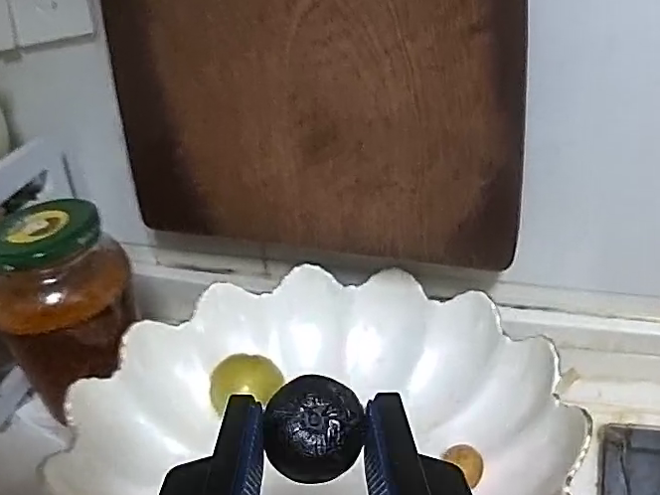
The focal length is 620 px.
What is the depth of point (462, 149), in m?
0.326
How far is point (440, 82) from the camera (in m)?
0.313
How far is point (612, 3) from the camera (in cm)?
28.4
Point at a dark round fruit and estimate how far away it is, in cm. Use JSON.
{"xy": [314, 427], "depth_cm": 11.8}
